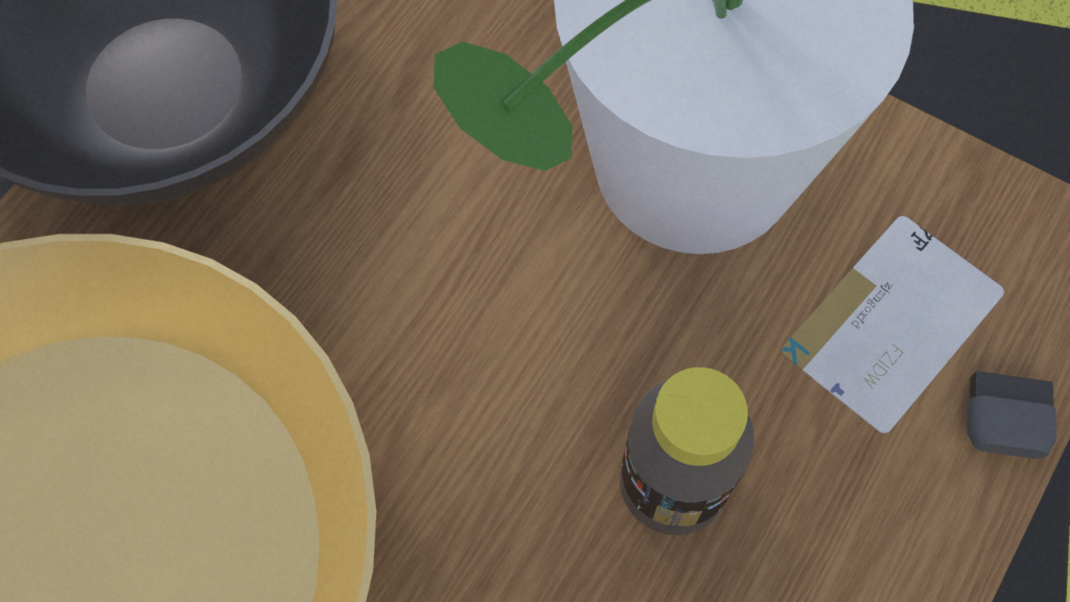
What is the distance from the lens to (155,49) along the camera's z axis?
55.0 cm

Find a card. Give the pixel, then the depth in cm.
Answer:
[893,323], 49.8 cm

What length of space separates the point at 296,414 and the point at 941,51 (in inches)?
13.18

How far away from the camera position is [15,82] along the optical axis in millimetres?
529

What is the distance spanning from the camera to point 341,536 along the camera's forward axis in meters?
0.441

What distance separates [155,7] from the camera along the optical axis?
0.558 meters

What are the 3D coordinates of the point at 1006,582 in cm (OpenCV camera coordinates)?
(18.1, 10.8, 45.9)

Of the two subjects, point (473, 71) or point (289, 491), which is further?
point (289, 491)

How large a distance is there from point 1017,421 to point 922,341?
0.049 metres

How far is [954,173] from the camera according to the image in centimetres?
52.6

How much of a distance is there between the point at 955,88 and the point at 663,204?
0.177m

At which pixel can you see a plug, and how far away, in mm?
(1011,415), 469 mm

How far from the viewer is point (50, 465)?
0.472 metres

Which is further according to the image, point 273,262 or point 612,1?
point 273,262

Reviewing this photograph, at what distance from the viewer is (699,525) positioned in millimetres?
457

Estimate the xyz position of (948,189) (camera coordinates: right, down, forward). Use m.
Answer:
(0.181, -0.049, 0.523)

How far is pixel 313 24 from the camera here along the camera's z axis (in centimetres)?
52.4

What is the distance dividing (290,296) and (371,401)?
0.059 metres

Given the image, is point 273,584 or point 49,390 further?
point 49,390
